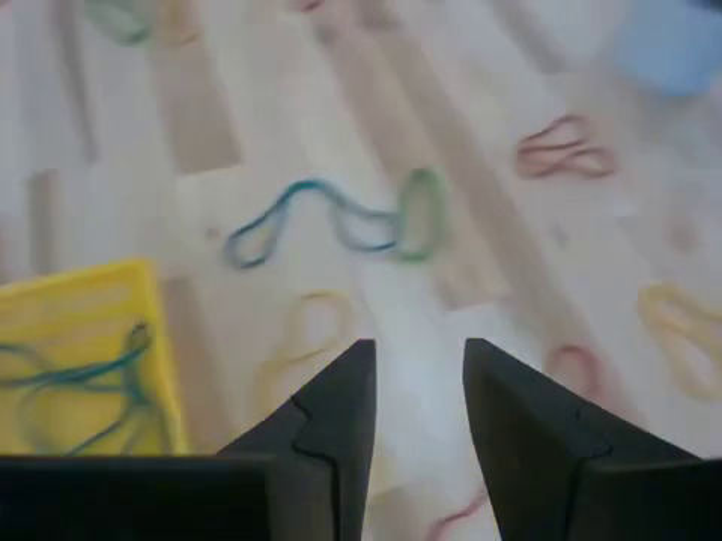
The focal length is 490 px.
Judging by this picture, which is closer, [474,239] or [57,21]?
[474,239]

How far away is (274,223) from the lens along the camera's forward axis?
0.32 meters

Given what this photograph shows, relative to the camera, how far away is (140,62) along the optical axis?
0.37 meters

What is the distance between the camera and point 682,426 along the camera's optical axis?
0.910ft

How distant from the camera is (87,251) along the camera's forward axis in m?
0.29

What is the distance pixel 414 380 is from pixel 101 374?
0.17 meters

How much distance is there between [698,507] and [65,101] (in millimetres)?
411

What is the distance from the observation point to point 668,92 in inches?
16.57

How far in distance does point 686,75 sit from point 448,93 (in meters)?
0.21

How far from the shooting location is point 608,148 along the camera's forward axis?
382 mm

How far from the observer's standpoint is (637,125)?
0.40 m

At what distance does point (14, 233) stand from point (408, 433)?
10.14 inches

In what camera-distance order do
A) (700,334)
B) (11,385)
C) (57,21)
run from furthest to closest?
(57,21) > (700,334) > (11,385)

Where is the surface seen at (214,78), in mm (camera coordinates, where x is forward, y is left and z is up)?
(372, 111, 145)

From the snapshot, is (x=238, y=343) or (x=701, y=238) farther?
(x=701, y=238)

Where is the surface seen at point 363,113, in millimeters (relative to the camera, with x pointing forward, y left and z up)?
(371, -2, 119)

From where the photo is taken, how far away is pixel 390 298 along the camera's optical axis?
29.8cm

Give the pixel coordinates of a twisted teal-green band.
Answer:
(337, 218)
